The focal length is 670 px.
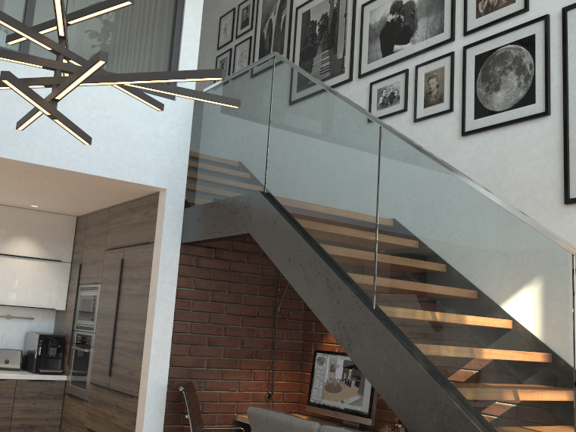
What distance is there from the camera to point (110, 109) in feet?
15.9

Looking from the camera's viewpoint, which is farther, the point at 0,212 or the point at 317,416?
the point at 0,212

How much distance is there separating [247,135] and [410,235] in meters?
1.76

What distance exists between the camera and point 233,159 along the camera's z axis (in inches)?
185

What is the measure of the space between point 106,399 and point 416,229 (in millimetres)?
3334

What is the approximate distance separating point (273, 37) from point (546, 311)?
190 inches

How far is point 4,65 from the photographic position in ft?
14.5

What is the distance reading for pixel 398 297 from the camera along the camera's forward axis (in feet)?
10.5

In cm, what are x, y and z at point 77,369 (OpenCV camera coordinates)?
(-222, 162, 702)

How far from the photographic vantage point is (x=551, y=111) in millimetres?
4031

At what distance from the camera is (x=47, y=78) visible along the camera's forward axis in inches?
79.2

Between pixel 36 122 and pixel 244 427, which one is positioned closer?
pixel 36 122

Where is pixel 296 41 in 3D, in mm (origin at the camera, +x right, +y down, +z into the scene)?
(78, -1665, 6376)

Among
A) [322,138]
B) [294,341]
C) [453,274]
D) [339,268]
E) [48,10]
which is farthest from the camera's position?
[294,341]

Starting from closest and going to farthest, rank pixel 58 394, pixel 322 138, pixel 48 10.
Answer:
pixel 322 138 → pixel 48 10 → pixel 58 394

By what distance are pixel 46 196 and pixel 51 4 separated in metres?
1.71

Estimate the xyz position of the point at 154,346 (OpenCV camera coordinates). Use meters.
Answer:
(-0.97, 0.95, 4.86)

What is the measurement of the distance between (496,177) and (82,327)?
3.90m

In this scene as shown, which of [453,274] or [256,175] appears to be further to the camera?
[256,175]

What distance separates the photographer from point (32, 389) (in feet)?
19.8

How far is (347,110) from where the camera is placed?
147 inches

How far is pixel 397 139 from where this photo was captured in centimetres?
337

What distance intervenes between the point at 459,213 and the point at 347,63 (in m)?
3.00
